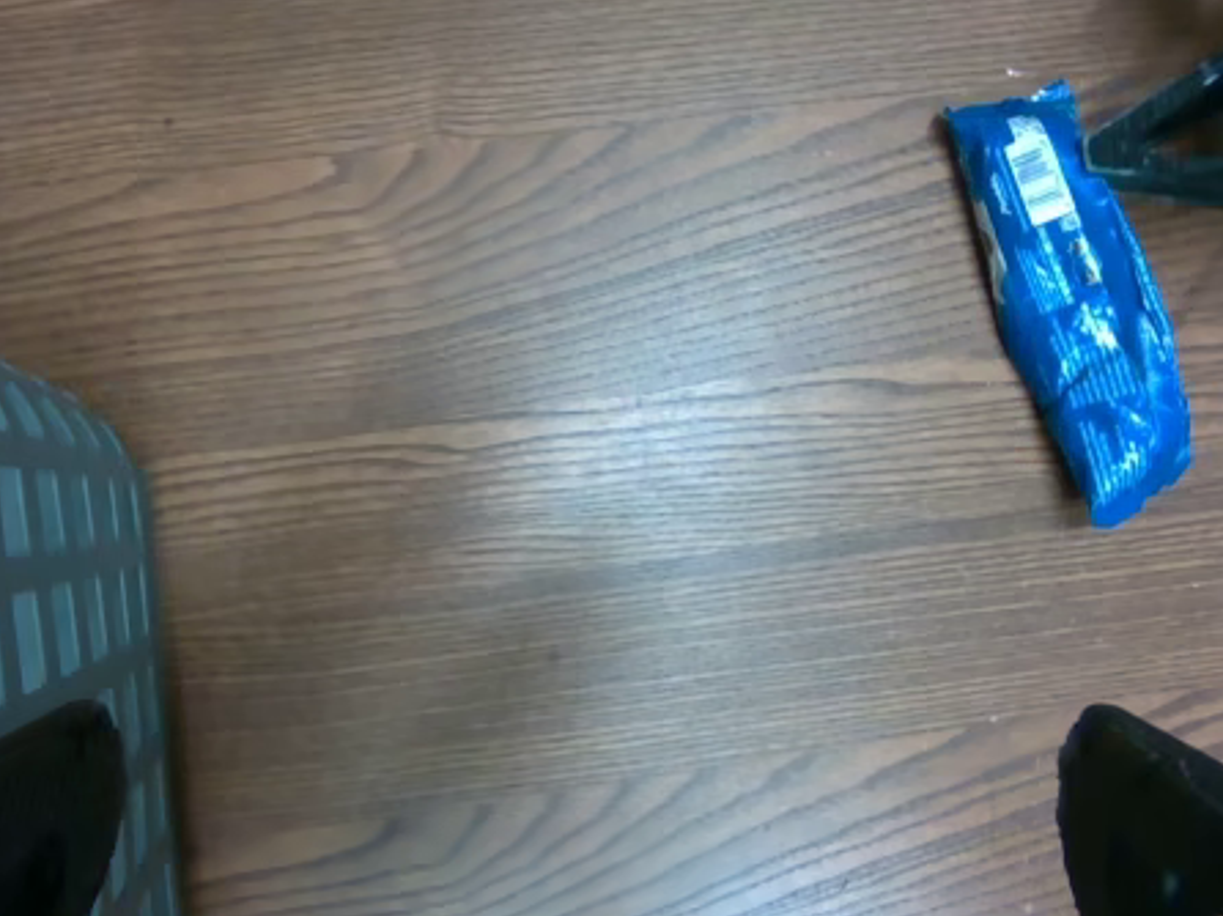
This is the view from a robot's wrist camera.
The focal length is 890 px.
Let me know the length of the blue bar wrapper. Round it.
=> ~0.18 meters
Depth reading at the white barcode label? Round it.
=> ~0.38 meters
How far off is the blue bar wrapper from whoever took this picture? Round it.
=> ~0.38 meters
